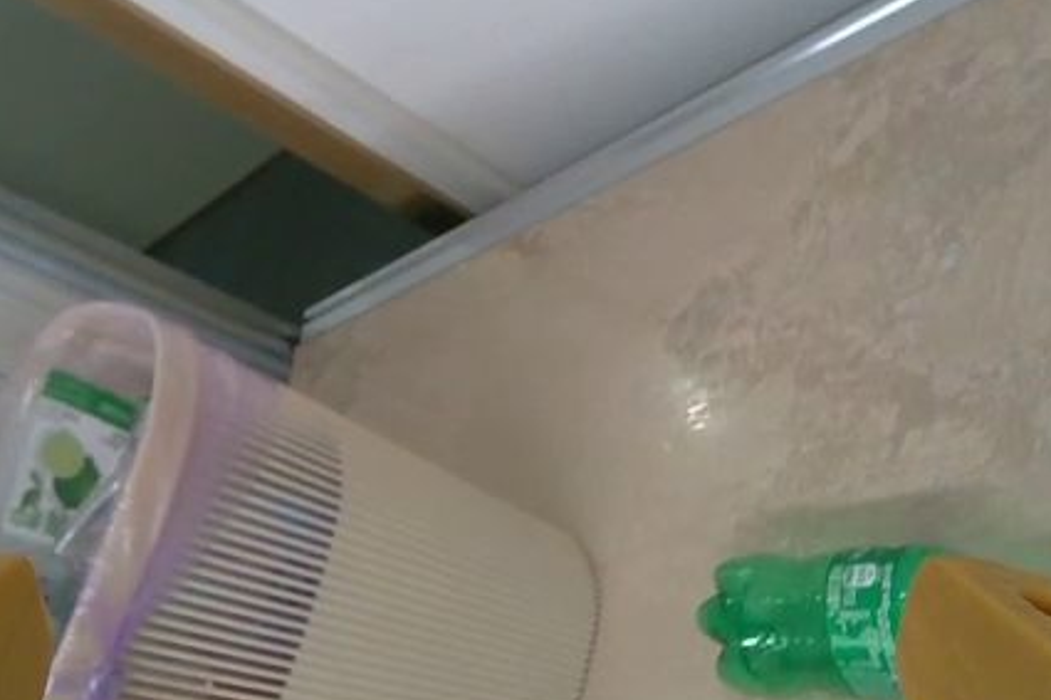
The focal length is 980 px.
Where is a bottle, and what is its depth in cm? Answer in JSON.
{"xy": [802, 624], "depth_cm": 41.2}
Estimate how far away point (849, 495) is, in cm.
47.9
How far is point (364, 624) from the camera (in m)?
0.444
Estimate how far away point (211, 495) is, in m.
0.397
